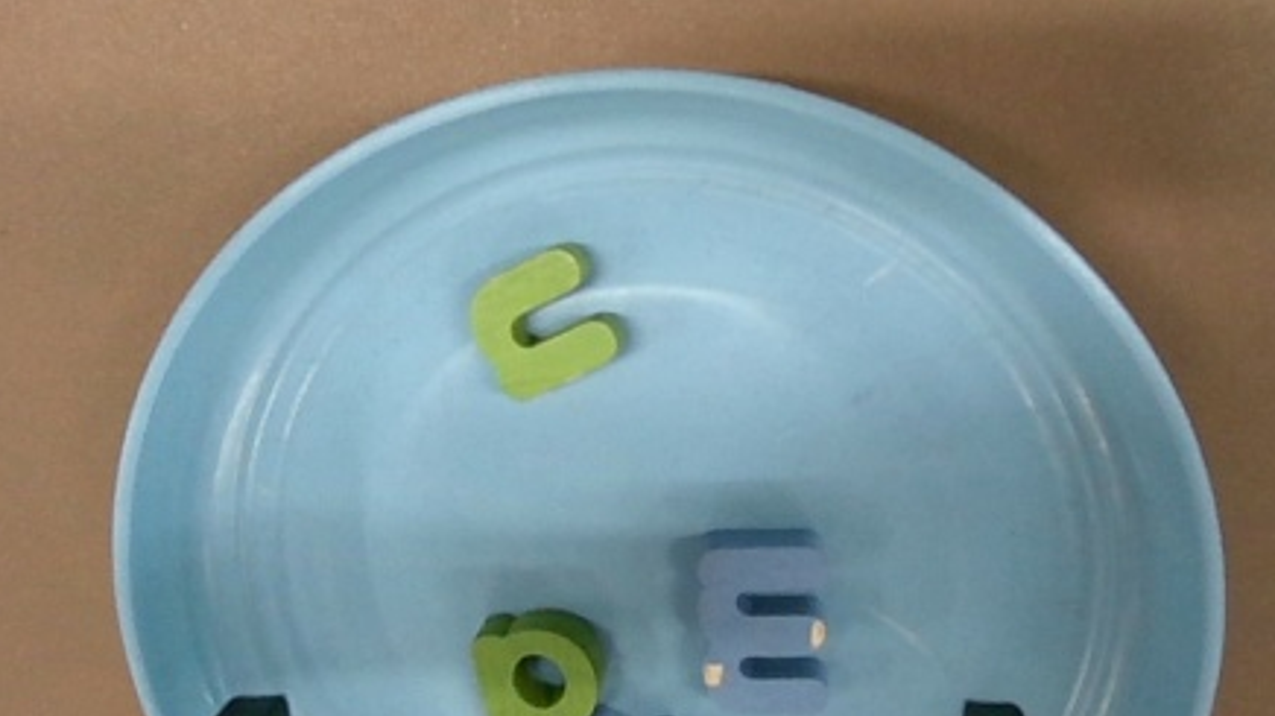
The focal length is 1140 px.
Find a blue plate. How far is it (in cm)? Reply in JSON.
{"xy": [337, 208], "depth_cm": 19.4}
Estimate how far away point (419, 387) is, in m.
0.218
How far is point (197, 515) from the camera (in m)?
0.215
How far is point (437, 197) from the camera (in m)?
0.200
